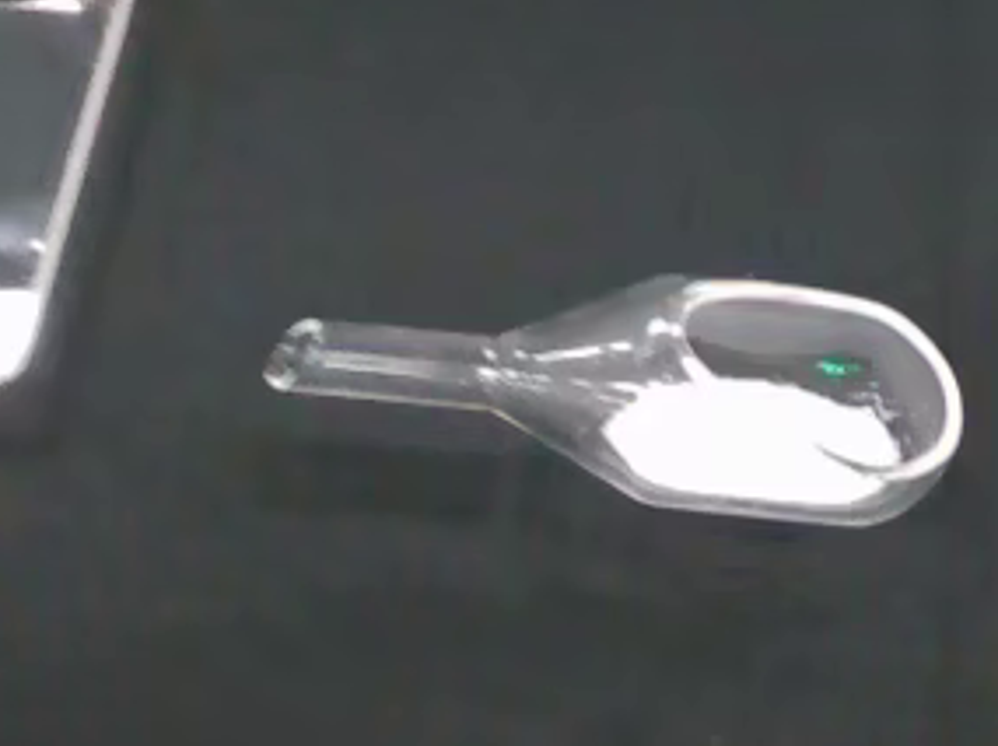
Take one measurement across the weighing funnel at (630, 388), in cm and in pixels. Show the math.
Real size ≈ 11.0 cm
Edge pixels: (272, 356), (959, 418)
Size in pixels = √((959 − 272)² + (418 − 356)²) = 690 px
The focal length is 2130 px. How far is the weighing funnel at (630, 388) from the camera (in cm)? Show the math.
Depth = focal length × real size ÷ size in pixels = 2130 × 11.0 ÷ 690 = 34.0 cm
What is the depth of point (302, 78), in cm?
38.2
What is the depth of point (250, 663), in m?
0.317
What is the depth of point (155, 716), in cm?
31.2
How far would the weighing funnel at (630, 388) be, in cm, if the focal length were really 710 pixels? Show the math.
Depth = focal length × real size ÷ size in pixels = 710 × 11.0 ÷ 690 = 11.3 cm
